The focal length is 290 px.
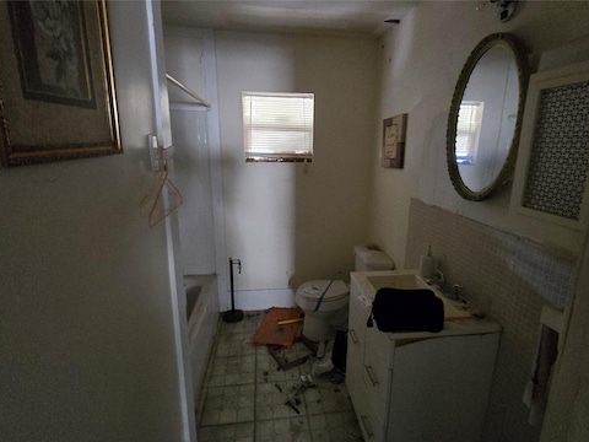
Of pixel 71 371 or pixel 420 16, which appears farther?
pixel 420 16

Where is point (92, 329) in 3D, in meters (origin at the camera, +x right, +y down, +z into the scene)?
(-0.42, 0.23, 0.63)

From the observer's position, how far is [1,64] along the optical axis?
417 mm

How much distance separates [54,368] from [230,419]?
142cm

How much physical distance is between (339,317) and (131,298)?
1.68 meters

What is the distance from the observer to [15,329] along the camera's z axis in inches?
17.5

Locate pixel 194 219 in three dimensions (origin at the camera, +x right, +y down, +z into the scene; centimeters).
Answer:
(-82, -2, 247)

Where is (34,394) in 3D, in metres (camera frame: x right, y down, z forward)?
(-0.41, 0.28, 0.48)

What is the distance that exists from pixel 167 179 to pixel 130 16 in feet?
1.64

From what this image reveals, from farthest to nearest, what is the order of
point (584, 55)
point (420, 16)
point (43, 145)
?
point (420, 16)
point (584, 55)
point (43, 145)

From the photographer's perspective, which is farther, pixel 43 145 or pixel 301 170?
pixel 301 170

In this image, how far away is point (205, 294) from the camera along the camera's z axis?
7.43ft

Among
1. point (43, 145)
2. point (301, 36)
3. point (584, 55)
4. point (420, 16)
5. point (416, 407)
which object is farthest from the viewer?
point (301, 36)

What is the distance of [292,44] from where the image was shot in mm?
2243

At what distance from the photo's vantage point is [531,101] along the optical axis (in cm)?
87

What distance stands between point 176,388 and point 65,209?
3.14ft

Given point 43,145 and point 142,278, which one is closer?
point 43,145

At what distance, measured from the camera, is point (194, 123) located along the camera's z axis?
7.47ft

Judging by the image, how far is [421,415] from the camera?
3.74 ft

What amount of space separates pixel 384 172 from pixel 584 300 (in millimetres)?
1924

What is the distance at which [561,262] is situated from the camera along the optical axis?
2.72 feet

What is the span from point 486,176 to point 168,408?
149 cm

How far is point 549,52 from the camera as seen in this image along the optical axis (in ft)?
2.84
